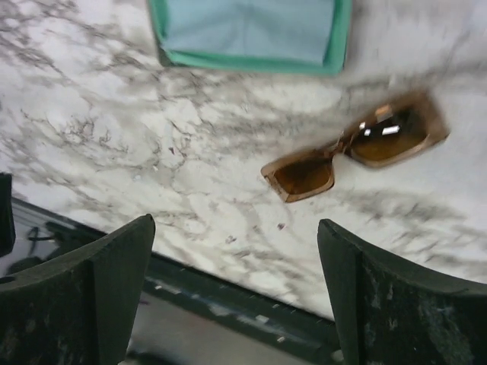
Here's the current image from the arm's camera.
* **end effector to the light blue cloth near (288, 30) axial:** 141 mm
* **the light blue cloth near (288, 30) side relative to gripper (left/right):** right
